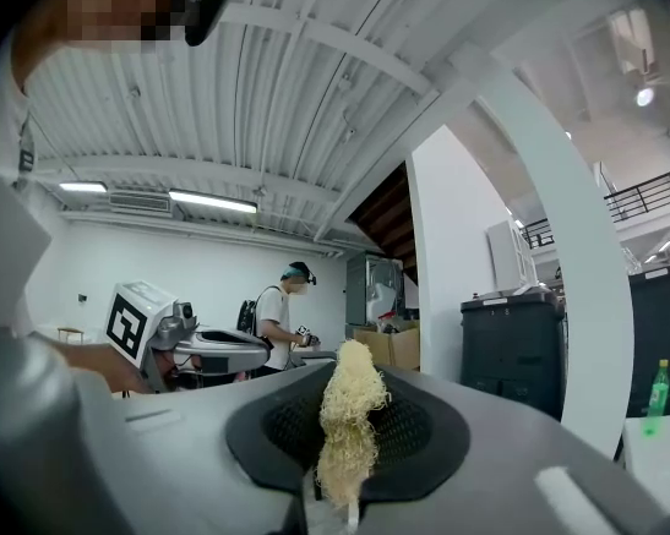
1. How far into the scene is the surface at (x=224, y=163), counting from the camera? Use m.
I'd say 1.99m.
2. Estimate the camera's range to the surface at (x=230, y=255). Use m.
Roughly 3.35m.
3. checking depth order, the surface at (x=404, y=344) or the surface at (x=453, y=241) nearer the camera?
Pretty sure it's the surface at (x=404, y=344).
